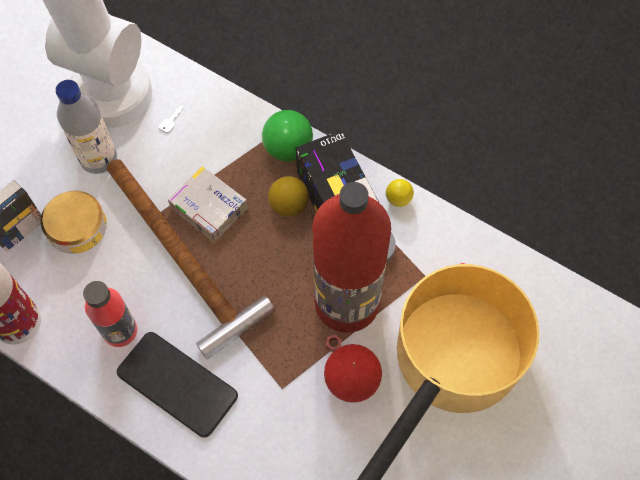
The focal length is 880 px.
**For the can, is its width over 2 inches?**
yes

**Width across the phone, please. Measure in inches. Roughly is fine. Don't use digits.**
three inches

**What's the depth of the bottle @ [350, 258] in this frame, in inches? Roughly is fine. Don't use digits.**
thirty-eight inches

**I need the length of the phone. Measure in inches. Roughly is fine. Don't use digits.**
six inches

**Using depth, how far is the can @ [73, 222] from the phone @ [177, 384], in inches? Roughly is fine. Don't use digits.**
eleven inches

